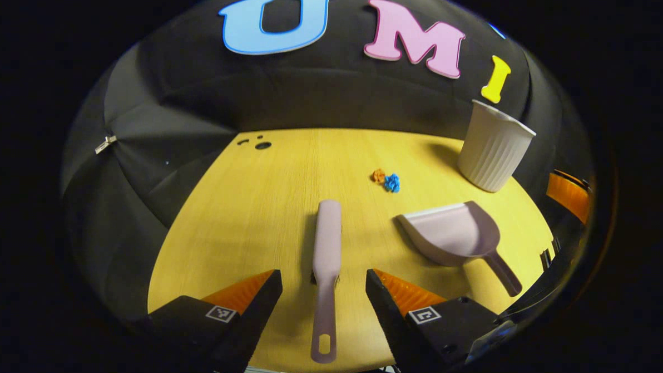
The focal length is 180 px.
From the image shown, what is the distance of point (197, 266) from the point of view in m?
0.190

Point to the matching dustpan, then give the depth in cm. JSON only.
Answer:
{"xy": [455, 234], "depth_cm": 25.2}

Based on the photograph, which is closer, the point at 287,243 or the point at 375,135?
the point at 287,243

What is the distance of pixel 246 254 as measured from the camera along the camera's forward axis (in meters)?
0.223

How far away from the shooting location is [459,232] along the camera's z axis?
25.4 centimetres

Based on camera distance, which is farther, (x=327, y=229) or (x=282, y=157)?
(x=282, y=157)

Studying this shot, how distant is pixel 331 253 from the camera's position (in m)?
0.176

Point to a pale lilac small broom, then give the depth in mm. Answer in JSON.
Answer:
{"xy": [326, 261], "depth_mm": 167}

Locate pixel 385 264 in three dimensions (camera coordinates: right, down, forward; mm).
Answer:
(78, 125, 222)

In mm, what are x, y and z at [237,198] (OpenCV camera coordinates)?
(-184, 25, 313)

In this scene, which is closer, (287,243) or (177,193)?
(287,243)

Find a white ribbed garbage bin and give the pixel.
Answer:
[494, 147]

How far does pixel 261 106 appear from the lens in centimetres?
47.8

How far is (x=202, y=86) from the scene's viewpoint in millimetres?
361

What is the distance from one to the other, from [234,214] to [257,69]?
44.9cm

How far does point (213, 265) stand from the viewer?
19.9 cm

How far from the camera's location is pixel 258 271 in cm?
20.4

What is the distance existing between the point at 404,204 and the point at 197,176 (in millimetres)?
657

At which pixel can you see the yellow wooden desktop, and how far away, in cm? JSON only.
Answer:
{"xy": [267, 211], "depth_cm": 29.2}

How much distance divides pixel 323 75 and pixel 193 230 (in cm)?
53.2

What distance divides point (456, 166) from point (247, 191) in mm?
564
